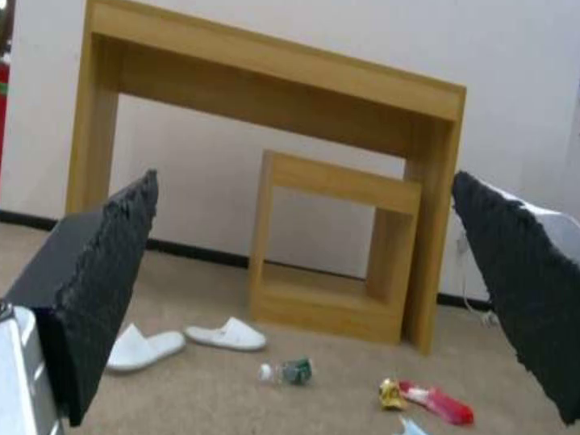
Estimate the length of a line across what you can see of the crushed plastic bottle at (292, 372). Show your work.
True size ≈ 15.4 cm
Endpoints: (258, 377), (312, 370)
Size in the image = √((312 - 258)² + (377 - 370)²) = 54 px
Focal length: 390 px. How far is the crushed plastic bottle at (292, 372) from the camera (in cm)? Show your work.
Distance = focal length · true size / size in the image = 390 · 15.4 / 54 = 111.2 cm
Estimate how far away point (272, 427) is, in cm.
88.6
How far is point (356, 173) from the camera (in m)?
1.431
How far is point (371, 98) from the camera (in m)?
1.400
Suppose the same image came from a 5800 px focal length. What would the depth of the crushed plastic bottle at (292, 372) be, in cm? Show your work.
Distance = focal length · true size / size in the image = 5800 · 15.4 / 54 = 1654.1 cm
